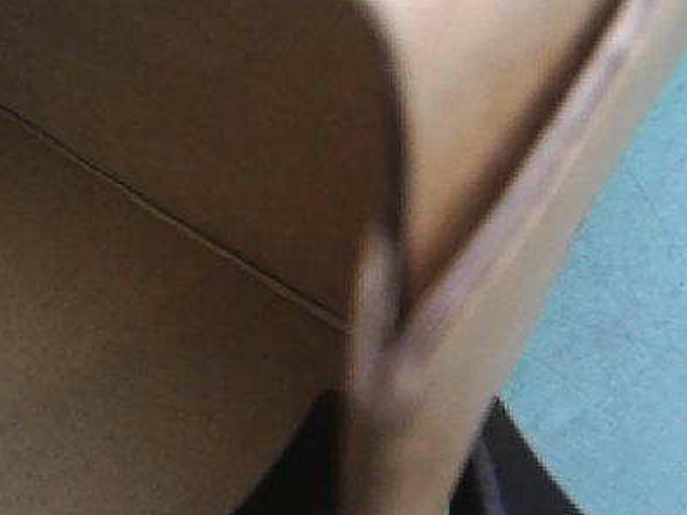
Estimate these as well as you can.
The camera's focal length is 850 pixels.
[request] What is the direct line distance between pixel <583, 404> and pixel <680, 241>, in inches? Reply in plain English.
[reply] Measured in 3D, the distance from pixel <583, 404> to pixel <680, 241> is 2.4in.
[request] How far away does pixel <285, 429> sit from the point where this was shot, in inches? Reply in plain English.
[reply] In this image, the depth of pixel <285, 429> is roughly 9.0in.
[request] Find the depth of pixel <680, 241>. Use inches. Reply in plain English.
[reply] The z-distance from the camera to pixel <680, 241> is 10.0in.
